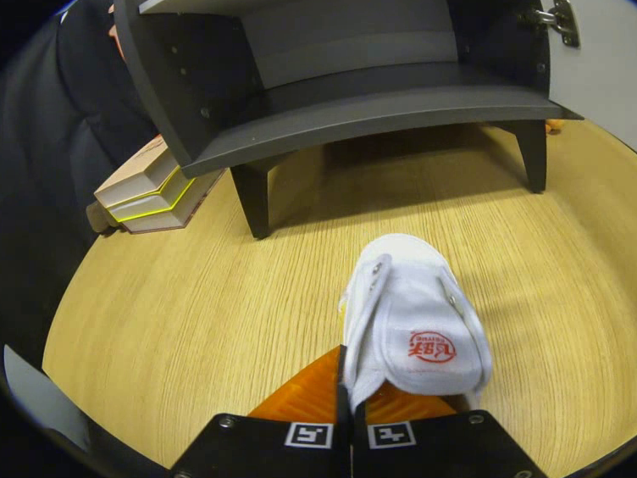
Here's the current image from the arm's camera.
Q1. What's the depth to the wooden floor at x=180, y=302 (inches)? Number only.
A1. 10.4

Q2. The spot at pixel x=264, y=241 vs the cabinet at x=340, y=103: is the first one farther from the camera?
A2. yes

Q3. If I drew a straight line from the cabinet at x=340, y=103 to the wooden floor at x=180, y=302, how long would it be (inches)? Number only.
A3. 11.0

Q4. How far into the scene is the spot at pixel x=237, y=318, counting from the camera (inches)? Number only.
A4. 9.1

